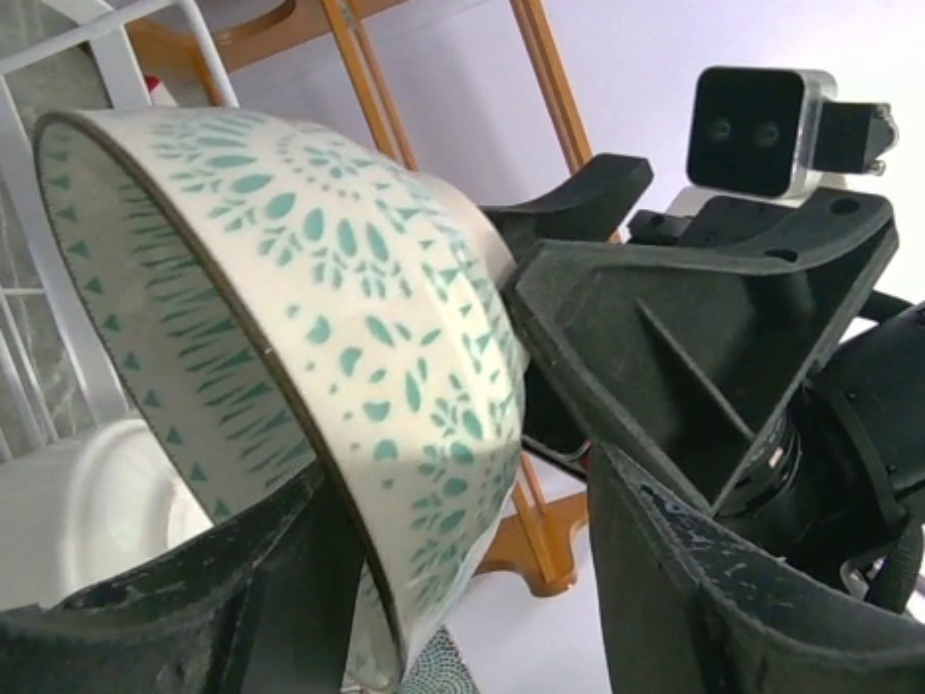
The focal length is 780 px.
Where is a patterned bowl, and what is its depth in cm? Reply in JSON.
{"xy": [291, 301], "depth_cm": 10.0}
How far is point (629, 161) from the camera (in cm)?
26.4
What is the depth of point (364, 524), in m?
0.103
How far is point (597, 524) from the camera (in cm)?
10.3
